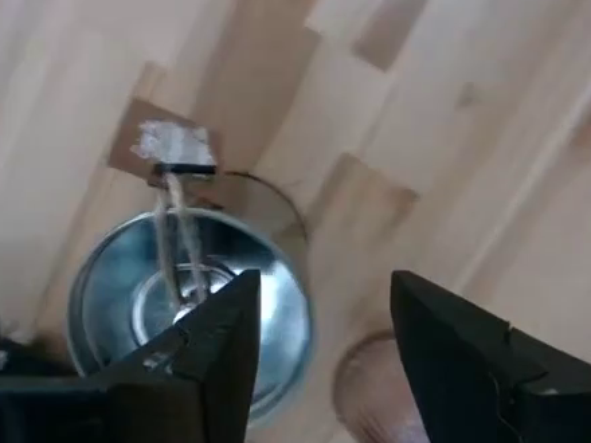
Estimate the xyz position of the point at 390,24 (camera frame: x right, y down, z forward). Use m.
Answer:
(0.043, -0.091, 0.200)

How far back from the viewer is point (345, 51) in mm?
202

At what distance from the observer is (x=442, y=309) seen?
80 mm

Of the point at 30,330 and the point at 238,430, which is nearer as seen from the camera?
the point at 238,430

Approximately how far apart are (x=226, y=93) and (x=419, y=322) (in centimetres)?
15.4

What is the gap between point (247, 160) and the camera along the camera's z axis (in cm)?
20.9

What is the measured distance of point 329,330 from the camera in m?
0.226

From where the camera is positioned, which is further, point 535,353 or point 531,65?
point 531,65

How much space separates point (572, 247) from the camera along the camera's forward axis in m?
0.222

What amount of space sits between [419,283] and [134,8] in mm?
180

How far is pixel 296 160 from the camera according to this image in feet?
0.689

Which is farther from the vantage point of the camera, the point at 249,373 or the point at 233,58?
the point at 233,58

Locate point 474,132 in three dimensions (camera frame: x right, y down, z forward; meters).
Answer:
(0.086, -0.043, 0.210)

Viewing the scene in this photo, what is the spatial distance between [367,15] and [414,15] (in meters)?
0.022

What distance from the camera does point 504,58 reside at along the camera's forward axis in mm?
204

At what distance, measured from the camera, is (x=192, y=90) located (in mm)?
203

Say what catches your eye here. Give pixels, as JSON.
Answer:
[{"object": "pink glass holder", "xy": [371, 377]}, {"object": "paper tag", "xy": [169, 142]}]
